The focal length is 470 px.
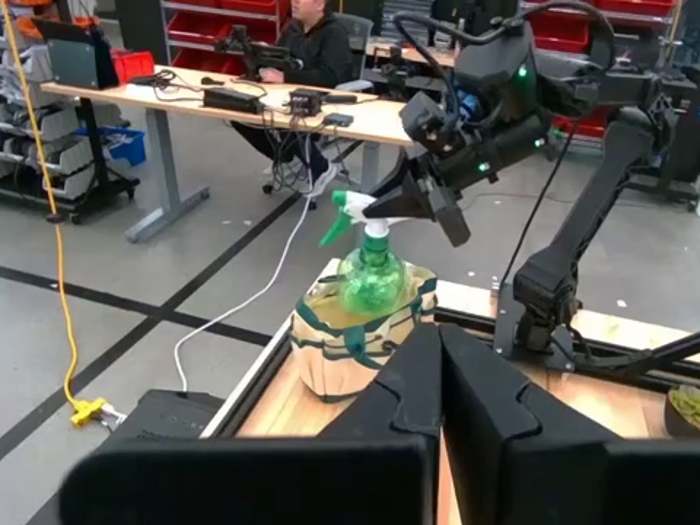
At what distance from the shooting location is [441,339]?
0.093 meters

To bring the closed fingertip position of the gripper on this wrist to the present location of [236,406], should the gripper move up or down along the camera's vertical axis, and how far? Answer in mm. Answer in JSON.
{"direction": "down", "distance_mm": 168}

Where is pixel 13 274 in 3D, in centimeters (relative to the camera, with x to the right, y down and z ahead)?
(-158.4, 6.0, 238.5)

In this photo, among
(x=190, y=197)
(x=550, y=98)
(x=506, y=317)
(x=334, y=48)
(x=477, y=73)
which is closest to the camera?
(x=477, y=73)

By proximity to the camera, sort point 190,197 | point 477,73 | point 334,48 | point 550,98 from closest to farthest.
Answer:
point 477,73 < point 550,98 < point 334,48 < point 190,197

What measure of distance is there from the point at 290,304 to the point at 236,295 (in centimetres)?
26.6

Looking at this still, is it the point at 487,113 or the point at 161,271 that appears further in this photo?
the point at 161,271

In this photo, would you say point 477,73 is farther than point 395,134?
No

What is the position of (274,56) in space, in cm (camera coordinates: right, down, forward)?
(-38.4, -107.3, 250.6)

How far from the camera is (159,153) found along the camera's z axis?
275.1 centimetres

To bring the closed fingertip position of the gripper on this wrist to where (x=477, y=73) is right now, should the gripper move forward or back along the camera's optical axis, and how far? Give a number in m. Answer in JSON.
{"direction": "forward", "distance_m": 0.306}

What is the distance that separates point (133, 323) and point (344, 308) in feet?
5.803

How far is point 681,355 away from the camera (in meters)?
0.636

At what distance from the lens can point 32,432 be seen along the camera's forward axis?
1632 millimetres

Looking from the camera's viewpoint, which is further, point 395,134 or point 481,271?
point 481,271

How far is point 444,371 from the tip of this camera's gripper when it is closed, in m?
0.025

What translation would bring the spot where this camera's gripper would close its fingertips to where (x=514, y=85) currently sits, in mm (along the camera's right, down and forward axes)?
(126, -179, 303)

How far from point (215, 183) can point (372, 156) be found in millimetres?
1390

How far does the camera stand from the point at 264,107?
2150 millimetres

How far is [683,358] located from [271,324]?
1712 mm

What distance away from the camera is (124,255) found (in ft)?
8.426

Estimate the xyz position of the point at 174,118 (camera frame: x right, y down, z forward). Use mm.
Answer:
(-1665, -1373, 4694)

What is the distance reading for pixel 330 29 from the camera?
263.8 centimetres

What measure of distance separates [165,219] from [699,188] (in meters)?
3.873

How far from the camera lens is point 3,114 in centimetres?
277.7

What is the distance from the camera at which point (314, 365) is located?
0.614m

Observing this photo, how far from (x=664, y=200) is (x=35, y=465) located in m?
4.247
